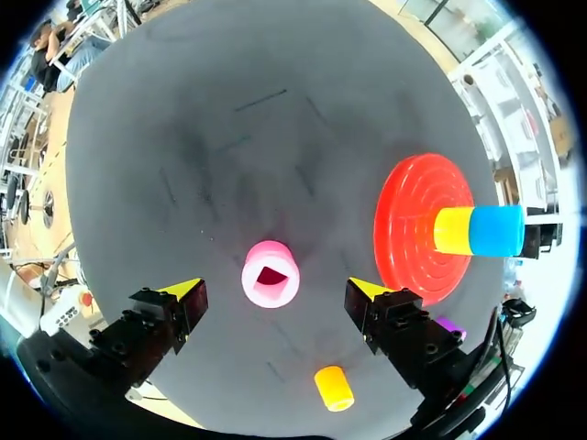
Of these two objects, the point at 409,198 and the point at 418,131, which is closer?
the point at 409,198

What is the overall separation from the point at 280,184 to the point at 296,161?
2.5 cm

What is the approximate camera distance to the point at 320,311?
16.0 cm

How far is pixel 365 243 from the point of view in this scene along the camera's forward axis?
6.42 inches

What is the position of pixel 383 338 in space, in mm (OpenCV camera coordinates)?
(40, 49, 58)

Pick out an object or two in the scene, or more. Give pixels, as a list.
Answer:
- pink cylinder [271,276]

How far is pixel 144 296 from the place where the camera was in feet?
0.20

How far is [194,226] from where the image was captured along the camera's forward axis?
15.5 centimetres

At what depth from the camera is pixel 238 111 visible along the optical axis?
0.16 m

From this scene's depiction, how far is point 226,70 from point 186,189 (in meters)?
0.13

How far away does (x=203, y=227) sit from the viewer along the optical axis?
0.15 meters

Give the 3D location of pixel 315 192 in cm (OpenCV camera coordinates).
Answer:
(2.8, -1.8, 16.1)

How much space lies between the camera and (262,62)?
161mm

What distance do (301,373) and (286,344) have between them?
5.0 centimetres

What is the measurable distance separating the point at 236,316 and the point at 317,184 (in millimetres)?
139

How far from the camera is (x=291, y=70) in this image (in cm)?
16.2
